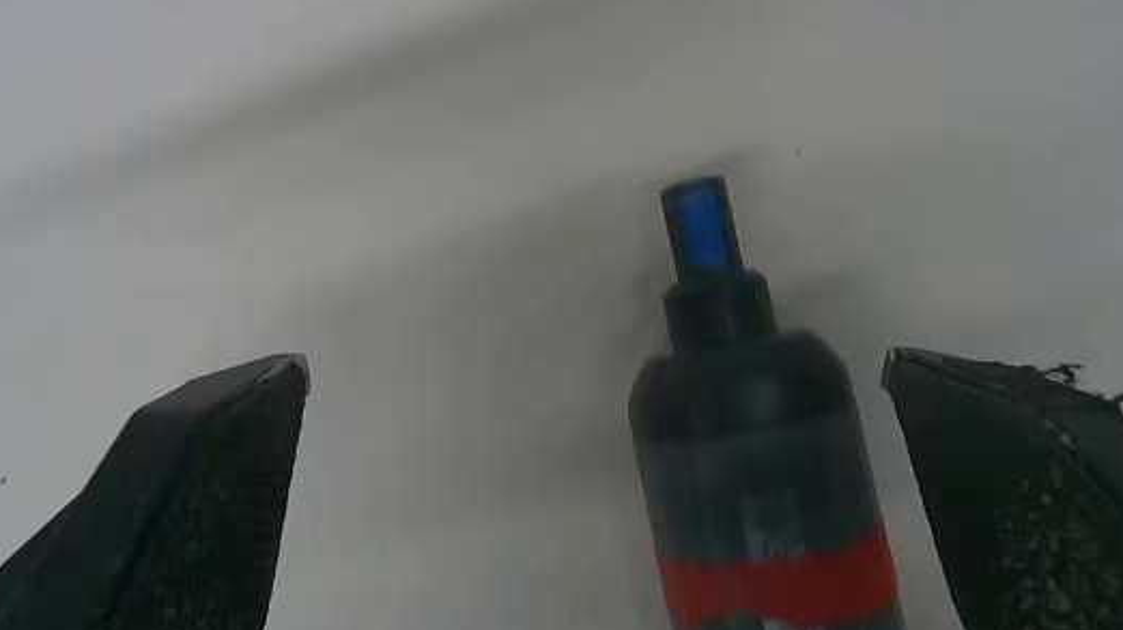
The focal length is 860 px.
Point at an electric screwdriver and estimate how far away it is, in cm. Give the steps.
Pixel: (766, 514)
Endpoints: (651, 530), (872, 483)
Size in pixels = sqrt((872 - 651)**2 + (530 - 483)**2) = 226 px
Actual size ~ 3.5 cm
Depth = focal length * actual size / size in pixels = 860 * 3.5 / 226 = 13.3 cm
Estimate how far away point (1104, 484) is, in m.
0.07
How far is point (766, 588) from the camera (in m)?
0.12
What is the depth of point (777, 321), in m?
0.15
